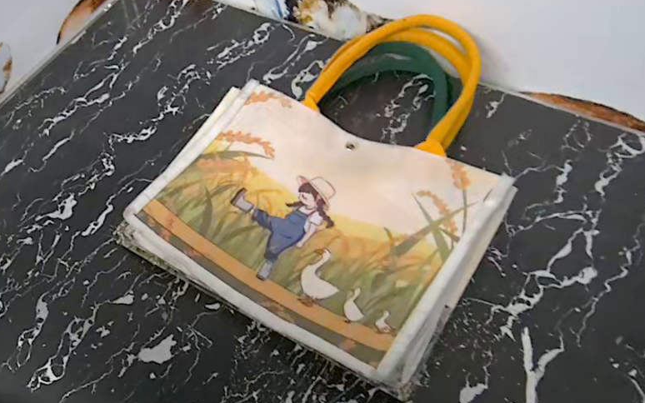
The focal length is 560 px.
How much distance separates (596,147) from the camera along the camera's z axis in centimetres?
72.3

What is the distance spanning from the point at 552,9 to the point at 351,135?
0.740 feet

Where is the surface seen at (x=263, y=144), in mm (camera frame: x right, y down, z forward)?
(-75, -63, 694)

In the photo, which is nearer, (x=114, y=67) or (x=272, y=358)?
(x=272, y=358)

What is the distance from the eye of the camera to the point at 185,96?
0.784 metres

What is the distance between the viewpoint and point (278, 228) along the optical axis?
0.629 meters

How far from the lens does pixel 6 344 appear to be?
0.544 metres

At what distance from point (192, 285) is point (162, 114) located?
0.885 feet

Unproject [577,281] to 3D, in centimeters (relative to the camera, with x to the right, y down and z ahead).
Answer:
(22.2, 7.5, 61.9)

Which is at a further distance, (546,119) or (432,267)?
(546,119)

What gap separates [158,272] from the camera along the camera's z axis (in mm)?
609

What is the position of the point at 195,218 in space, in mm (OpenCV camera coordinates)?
(-143, 17, 621)

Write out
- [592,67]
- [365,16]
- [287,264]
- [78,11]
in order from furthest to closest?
[78,11]
[365,16]
[592,67]
[287,264]

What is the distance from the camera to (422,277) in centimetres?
58.0

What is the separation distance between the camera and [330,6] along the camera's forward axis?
834 millimetres

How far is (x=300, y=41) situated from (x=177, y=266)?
39.0 centimetres

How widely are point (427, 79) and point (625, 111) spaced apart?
0.658 ft

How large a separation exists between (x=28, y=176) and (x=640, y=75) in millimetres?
705

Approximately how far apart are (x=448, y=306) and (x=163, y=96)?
1.502 feet

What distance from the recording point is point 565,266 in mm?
629

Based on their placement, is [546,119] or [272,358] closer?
[272,358]

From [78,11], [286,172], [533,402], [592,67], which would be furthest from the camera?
[78,11]

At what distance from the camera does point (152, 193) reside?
0.631 meters
